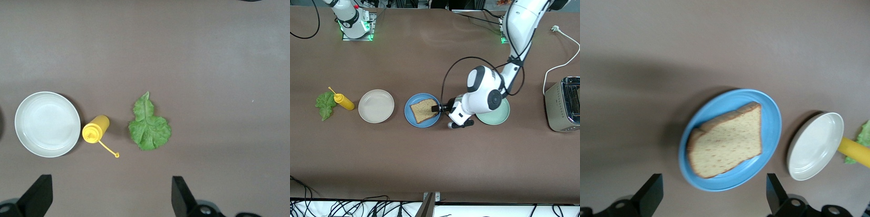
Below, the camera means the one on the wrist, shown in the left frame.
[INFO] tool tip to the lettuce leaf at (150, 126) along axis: 16.6in
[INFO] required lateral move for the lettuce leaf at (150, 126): right
